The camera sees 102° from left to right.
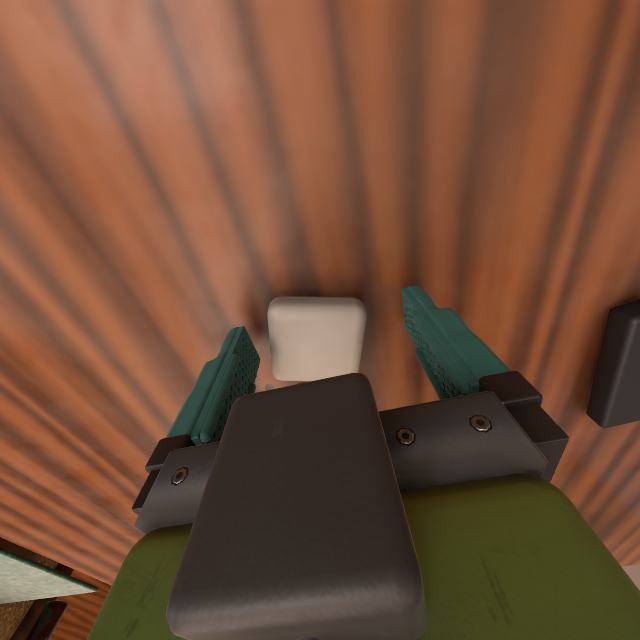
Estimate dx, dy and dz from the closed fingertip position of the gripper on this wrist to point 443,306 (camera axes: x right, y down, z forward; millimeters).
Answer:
(78, -13, 11)

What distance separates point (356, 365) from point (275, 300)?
67mm

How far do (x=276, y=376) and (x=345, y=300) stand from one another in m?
0.068

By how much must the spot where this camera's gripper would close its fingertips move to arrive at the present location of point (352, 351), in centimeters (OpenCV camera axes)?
(1.7, 1.6, 0.1)

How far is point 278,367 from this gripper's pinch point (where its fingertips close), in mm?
41

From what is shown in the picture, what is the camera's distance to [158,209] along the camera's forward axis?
13.4 centimetres

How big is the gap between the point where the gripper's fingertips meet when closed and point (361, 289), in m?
0.033

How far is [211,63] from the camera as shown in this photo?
0.347 feet

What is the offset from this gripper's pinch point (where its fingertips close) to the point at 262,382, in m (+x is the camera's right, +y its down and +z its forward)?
(-0.049, 0.045, 0.043)

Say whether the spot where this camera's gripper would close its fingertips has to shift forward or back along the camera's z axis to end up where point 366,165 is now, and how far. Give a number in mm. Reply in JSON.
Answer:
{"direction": "back", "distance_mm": 32}

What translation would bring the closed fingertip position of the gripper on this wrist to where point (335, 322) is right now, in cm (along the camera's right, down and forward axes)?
(0.5, -0.3, -1.1)

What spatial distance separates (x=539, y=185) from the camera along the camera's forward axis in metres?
0.133

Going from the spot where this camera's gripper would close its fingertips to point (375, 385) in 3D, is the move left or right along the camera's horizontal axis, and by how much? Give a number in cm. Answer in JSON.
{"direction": "right", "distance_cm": 4.1}

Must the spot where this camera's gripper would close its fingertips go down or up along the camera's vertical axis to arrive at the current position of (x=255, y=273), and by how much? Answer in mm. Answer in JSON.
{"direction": "up", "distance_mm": 32}

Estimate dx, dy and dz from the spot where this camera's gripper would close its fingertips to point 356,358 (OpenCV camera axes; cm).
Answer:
(2.0, 2.1, 0.5)

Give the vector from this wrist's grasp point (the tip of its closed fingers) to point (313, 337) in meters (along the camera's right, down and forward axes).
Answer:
(-0.007, 0.006, -0.006)

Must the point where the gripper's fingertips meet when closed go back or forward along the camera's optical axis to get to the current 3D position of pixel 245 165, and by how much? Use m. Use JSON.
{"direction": "back", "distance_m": 0.033}

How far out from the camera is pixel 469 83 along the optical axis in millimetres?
111

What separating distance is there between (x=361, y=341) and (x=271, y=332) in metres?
0.055

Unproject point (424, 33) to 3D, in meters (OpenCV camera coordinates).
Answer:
(0.042, -0.115, 0.103)
